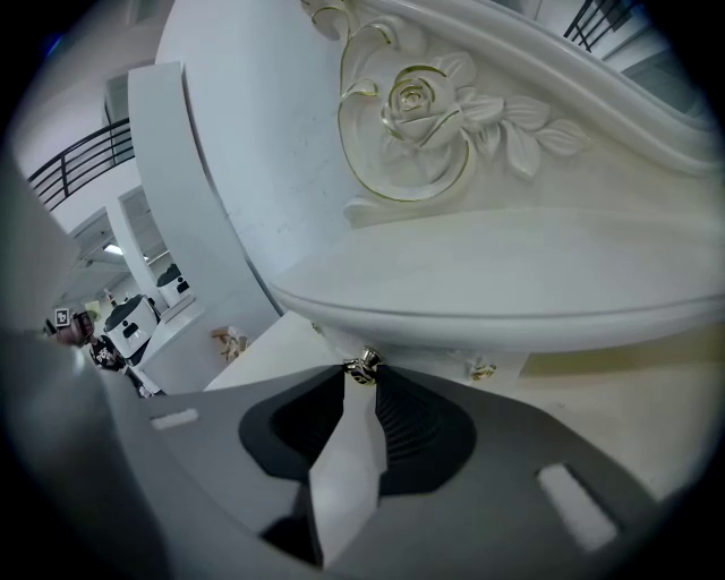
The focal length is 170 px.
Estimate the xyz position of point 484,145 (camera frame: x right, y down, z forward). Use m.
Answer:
(0.094, -0.111, 0.093)

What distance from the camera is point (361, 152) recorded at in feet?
0.46

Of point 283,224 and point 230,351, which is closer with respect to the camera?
point 283,224

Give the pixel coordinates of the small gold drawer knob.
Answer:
[360,366]

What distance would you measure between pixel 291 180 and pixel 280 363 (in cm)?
31.6

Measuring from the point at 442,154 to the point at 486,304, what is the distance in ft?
0.45

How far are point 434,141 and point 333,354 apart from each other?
8.61 inches

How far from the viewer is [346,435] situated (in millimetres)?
96

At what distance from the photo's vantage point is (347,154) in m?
0.15

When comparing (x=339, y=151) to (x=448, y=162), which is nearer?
(x=448, y=162)

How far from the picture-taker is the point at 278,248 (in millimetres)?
458

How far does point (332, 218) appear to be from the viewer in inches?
11.22

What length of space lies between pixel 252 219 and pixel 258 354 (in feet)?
1.45

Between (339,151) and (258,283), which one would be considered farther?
(258,283)

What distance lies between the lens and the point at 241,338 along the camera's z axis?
41.8 cm

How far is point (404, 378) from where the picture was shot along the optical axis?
85 mm

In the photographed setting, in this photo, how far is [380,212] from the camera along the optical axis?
0.18 meters

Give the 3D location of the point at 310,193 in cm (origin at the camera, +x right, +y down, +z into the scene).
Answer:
(-9.3, -17.0, 27.7)
